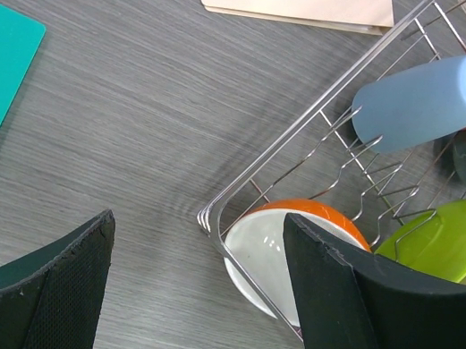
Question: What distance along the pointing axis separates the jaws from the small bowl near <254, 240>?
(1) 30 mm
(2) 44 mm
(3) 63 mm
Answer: 3

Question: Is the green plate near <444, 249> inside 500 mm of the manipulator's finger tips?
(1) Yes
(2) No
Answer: 1

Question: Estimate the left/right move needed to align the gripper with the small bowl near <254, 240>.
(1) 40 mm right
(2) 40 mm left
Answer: 1

